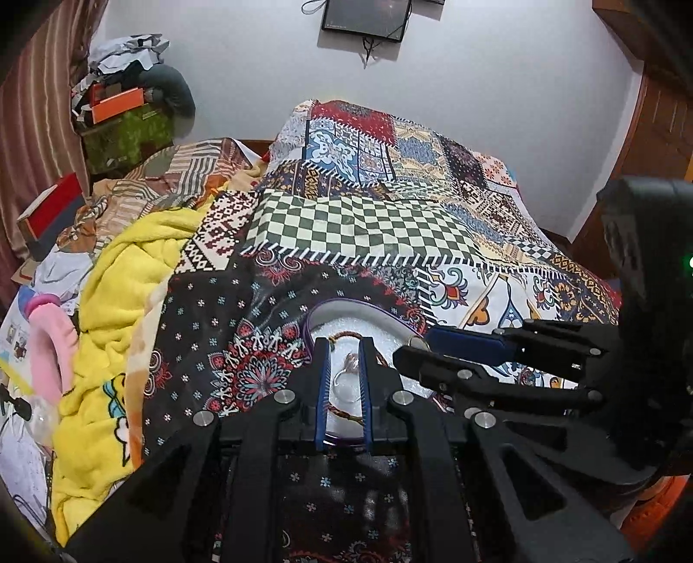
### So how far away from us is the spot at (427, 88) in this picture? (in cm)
112.4 centimetres

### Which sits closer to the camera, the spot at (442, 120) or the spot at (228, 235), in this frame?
the spot at (228, 235)

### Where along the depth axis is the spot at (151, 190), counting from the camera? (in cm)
58.9 centimetres

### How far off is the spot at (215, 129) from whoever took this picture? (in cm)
126.1 centimetres

